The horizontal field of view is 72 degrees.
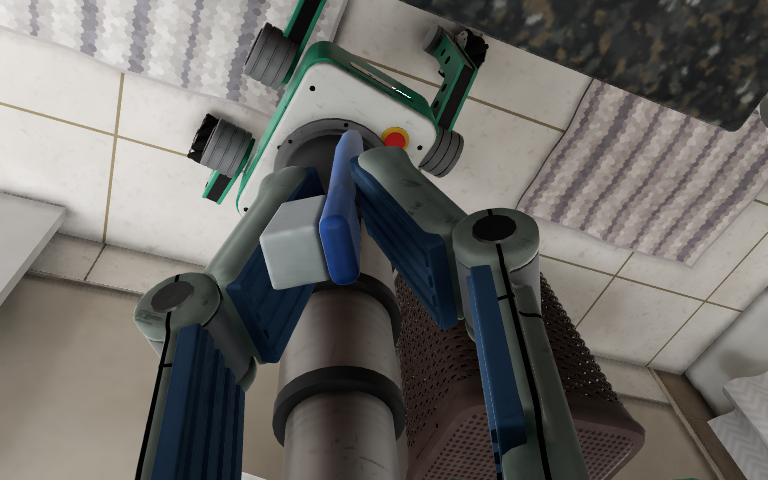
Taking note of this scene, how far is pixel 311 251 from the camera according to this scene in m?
0.087

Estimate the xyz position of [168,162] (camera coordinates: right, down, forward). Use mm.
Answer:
(-514, -185, 1273)

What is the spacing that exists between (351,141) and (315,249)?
0.120 m

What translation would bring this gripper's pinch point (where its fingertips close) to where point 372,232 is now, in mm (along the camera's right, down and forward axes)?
(7, 3, 4)

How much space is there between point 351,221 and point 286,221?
1.1 cm

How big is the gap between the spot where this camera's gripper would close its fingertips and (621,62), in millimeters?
331

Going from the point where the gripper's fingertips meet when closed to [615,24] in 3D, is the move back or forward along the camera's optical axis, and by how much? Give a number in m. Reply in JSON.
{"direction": "forward", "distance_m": 0.236}

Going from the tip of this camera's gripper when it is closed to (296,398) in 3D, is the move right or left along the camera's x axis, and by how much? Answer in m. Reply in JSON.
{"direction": "left", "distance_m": 0.066}

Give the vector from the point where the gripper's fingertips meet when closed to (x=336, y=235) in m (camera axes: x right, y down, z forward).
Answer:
(0.002, 0.004, -0.042)

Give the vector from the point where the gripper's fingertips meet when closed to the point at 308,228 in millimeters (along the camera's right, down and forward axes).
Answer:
(-3, 3, -40)

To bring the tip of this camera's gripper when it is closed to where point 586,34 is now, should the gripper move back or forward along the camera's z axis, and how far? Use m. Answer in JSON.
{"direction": "forward", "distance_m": 0.239}

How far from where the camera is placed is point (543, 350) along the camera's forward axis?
0.079 metres

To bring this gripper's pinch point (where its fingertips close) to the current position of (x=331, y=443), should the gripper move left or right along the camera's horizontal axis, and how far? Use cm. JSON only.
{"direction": "left", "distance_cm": 3.1}

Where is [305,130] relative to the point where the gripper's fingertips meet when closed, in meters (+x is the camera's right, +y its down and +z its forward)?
(-0.112, -0.165, 0.703)

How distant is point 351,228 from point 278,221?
0.046ft

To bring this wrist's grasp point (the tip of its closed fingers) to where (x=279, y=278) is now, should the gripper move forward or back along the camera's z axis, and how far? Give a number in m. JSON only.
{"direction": "back", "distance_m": 0.038}

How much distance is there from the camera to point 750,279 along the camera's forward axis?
166.1 cm

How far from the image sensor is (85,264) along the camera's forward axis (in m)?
1.301

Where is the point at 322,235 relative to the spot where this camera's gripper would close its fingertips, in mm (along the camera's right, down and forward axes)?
(0, 4, -42)

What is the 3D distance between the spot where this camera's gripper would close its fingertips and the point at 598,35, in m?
0.317
